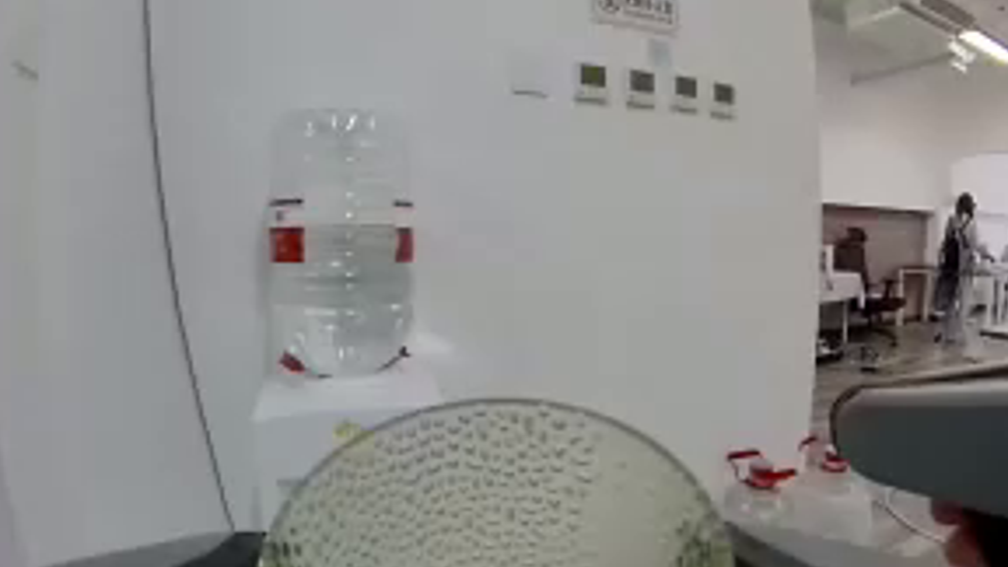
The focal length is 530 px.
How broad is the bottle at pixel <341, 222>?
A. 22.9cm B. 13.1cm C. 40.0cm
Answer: A.
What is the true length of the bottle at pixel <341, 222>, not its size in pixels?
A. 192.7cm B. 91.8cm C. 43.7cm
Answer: C.
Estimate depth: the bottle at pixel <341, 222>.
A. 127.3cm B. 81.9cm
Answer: B.
